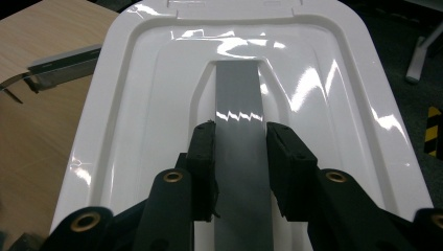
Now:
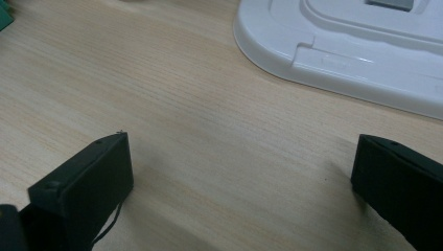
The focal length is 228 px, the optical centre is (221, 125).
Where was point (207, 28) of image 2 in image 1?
out of view
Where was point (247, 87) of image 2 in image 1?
out of view
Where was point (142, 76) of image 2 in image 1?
out of view
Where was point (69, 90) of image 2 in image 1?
out of view
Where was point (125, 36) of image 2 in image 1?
out of view
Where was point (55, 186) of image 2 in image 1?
on the gripper
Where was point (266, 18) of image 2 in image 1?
out of view
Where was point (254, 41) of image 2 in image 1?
out of view
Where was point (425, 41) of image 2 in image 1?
out of view
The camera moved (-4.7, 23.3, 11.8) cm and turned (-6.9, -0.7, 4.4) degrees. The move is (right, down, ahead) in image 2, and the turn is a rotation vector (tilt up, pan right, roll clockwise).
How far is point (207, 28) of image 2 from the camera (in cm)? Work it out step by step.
Match in image 1: out of view, so can't triangulate
Depth ≈ 13.8 cm
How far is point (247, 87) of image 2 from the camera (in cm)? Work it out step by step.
Match in image 1: out of view, so can't triangulate
Depth ≈ 11.8 cm
